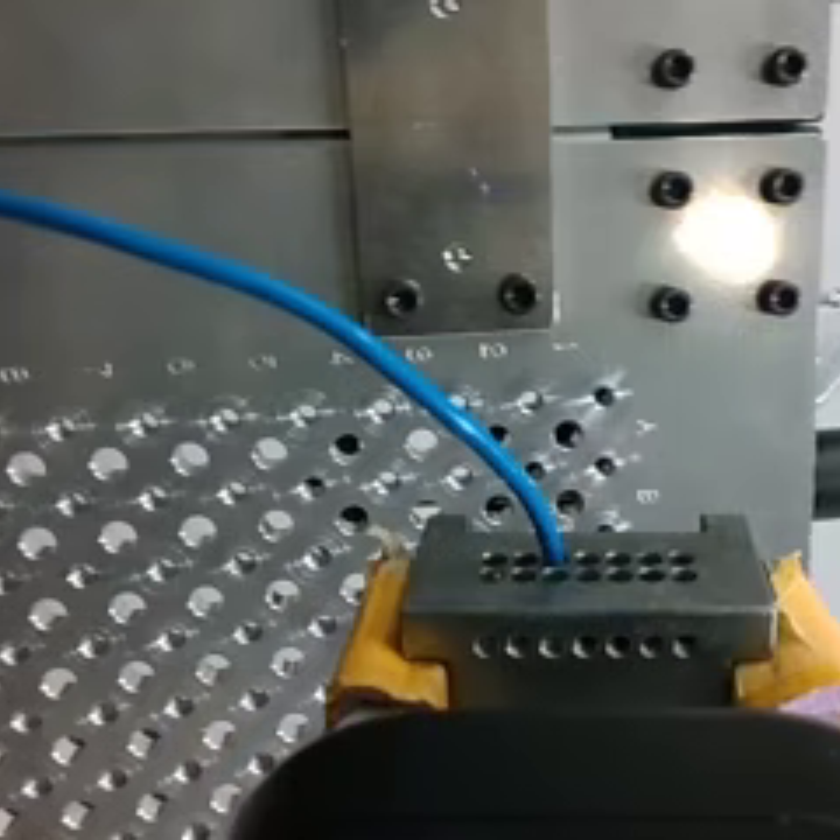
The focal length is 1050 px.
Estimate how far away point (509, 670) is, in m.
0.12
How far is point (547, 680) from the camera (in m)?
0.12
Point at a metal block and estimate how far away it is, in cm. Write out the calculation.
Location: (621, 628)
Endpoints: (404, 614), (771, 614)
Size in pixels = 771 - 404 = 367 px
Actual size ≈ 4.1 cm
Depth = focal length × actual size / size in pixels = 1050 × 4.1 / 367 = 11.7 cm
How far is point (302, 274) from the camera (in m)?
0.27
